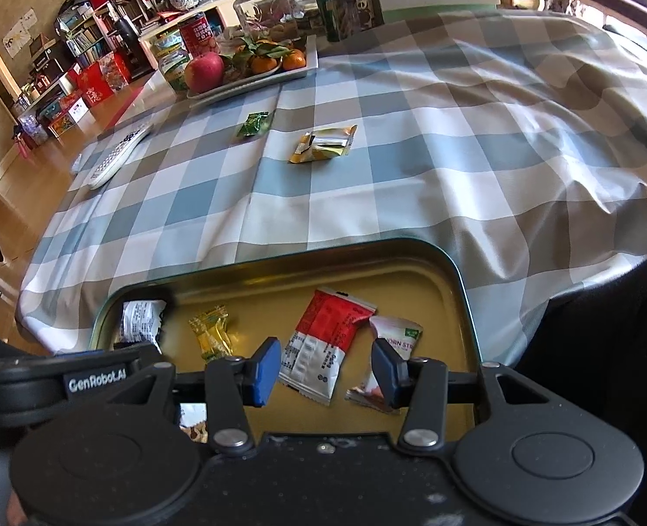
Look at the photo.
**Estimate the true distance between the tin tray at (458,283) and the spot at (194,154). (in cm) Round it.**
Straight line: 40 centimetres.

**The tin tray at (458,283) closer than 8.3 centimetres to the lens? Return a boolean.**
false

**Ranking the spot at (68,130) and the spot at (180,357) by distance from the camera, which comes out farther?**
It would be the spot at (68,130).

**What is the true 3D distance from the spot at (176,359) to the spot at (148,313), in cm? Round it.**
About 5 centimetres.

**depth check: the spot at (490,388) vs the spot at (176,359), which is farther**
The spot at (176,359) is more distant.

